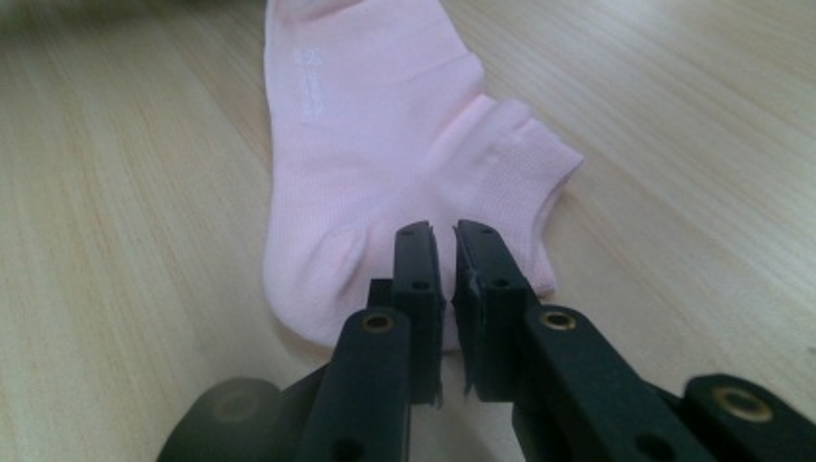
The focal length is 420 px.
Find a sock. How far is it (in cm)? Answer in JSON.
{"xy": [401, 151], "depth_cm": 13.1}
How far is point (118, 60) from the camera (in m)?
0.17
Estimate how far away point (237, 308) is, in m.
0.11
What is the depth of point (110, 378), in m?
0.10
